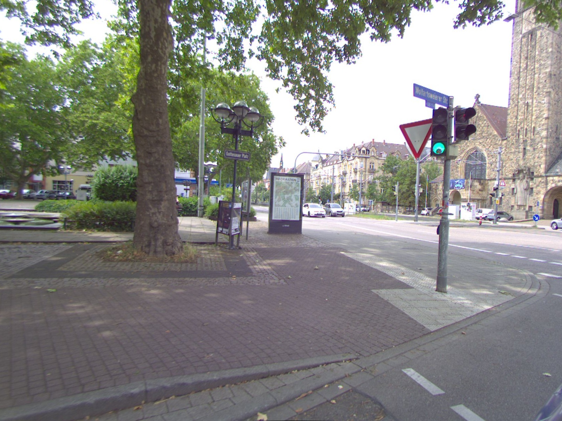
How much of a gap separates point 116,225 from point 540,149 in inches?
2334

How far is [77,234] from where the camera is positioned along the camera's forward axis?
10.5 meters

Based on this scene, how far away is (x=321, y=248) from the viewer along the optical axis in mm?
10115

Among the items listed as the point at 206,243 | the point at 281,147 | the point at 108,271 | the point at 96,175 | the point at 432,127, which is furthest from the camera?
the point at 281,147

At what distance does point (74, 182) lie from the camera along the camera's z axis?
64.7m

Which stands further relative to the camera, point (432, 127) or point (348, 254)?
point (348, 254)

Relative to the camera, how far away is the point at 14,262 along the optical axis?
6.91m

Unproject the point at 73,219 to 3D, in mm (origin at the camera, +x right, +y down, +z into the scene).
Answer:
(-6685, 274, 11543)

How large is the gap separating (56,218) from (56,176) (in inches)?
2432

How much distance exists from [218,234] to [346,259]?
3717 mm

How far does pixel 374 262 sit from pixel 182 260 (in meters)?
4.35

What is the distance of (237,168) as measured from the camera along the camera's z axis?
44556 mm

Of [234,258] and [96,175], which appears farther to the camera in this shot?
[96,175]

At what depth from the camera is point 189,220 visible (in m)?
18.4

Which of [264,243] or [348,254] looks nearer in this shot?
[348,254]

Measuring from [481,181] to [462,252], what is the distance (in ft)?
181

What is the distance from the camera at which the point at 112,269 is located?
6.59 m

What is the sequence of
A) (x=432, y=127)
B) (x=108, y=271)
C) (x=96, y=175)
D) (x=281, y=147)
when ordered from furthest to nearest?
1. (x=281, y=147)
2. (x=96, y=175)
3. (x=108, y=271)
4. (x=432, y=127)

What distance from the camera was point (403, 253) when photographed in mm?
9920

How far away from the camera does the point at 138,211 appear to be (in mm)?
7774

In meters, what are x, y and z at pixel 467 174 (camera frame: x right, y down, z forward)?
(35.85, -6.64, 65.35)

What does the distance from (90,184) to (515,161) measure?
194 feet

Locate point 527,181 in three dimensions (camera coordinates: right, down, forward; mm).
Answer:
(37731, -4227, 51869)
